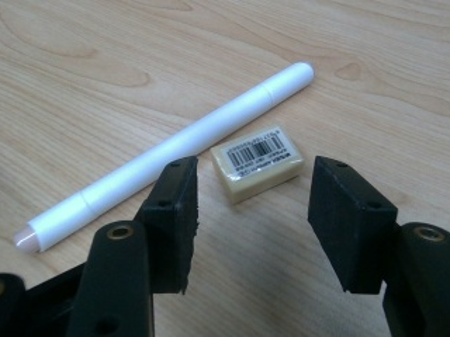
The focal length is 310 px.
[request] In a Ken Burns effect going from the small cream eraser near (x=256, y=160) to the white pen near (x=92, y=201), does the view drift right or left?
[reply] left
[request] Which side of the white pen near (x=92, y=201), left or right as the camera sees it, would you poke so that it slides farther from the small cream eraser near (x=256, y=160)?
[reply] right
